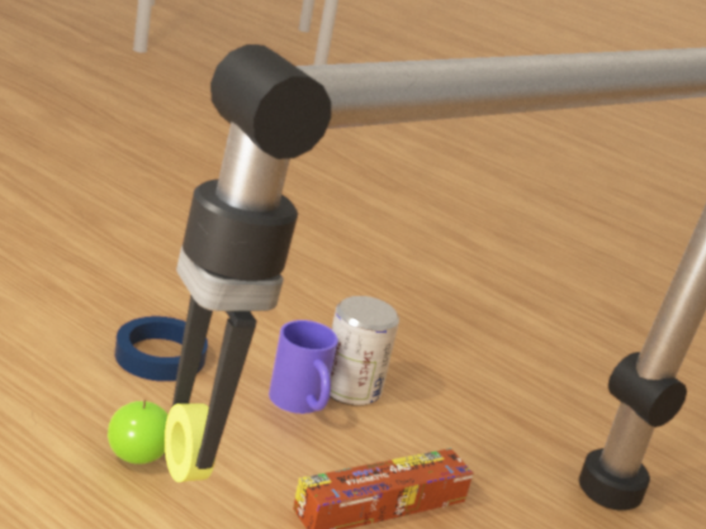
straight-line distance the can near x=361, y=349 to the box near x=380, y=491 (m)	0.203
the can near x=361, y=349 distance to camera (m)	1.211
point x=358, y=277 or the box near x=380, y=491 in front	box near x=380, y=491
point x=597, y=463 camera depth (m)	1.172
